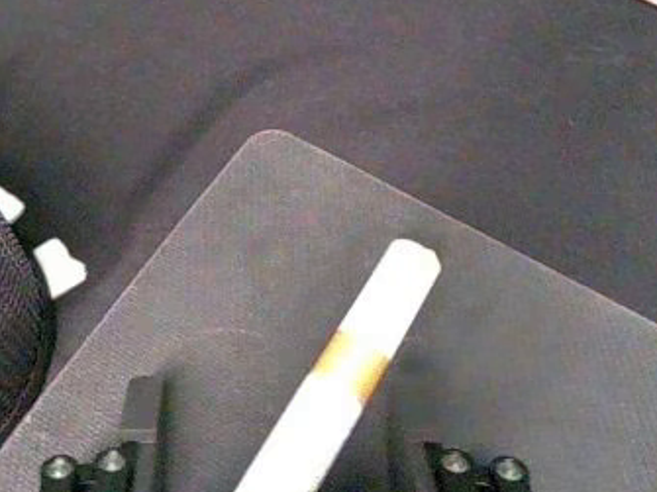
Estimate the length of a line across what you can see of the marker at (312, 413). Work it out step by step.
Physical size ≈ 1.5 cm
Opposite edges: (291, 400), (348, 436)
Size in pixels = √((348 - 291)² + (436 - 400)²) = 67 px
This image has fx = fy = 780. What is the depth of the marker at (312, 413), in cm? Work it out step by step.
Depth = focal length × physical size / size in pixels = 780 × 1.5 / 67 = 17.5 cm
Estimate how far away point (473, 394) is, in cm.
18.7
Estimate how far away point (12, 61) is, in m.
0.25
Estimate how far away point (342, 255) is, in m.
0.21
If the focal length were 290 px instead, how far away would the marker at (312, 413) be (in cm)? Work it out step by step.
Depth = focal length × physical size / size in pixels = 290 × 1.5 / 67 = 6.5 cm
